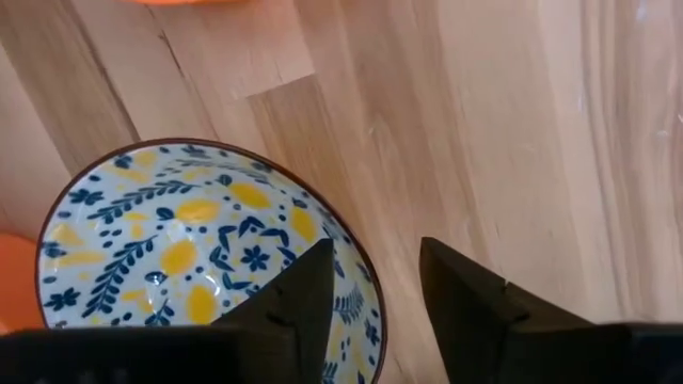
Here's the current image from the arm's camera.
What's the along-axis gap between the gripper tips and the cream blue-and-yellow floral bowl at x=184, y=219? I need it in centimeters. 3.7 cm along the approach axis.
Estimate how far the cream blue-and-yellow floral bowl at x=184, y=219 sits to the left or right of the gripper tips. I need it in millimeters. Around 81 mm left.
